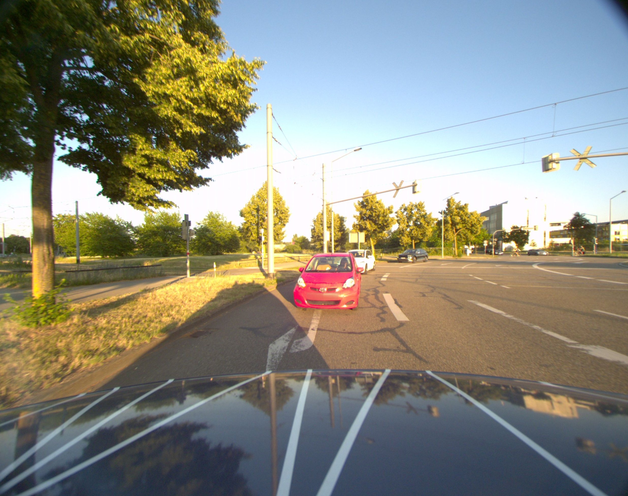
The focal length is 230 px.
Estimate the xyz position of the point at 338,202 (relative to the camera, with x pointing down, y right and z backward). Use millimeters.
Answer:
(-3571, 1973, -18393)

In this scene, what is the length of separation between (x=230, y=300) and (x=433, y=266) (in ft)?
63.0

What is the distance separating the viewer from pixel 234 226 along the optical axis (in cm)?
5070

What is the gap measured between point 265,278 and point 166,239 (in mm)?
42184

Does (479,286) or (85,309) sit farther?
(479,286)

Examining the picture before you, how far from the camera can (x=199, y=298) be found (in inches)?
300

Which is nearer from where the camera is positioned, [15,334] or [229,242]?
[15,334]

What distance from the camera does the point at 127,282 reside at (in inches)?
484

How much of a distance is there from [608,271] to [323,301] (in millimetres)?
18786

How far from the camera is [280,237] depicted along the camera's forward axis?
90.5 feet

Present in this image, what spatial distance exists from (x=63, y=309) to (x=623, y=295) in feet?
48.3

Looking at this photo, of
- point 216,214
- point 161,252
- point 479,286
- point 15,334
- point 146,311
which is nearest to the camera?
point 15,334

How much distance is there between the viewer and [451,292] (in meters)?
8.44

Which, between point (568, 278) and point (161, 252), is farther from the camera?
point (161, 252)

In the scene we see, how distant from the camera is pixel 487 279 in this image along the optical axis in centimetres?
1152

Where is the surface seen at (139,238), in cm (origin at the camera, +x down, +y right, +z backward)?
(-189, -3489, -4581)

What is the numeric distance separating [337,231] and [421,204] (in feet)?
44.1

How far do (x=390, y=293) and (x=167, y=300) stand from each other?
7734 millimetres

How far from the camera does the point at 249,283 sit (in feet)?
34.8

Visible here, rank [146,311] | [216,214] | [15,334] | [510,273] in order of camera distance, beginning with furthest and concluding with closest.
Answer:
[216,214]
[510,273]
[146,311]
[15,334]

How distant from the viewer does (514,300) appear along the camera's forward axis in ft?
22.8

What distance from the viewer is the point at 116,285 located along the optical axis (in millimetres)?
11493

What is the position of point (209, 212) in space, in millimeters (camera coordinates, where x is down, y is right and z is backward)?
(-7598, -22426, -49444)
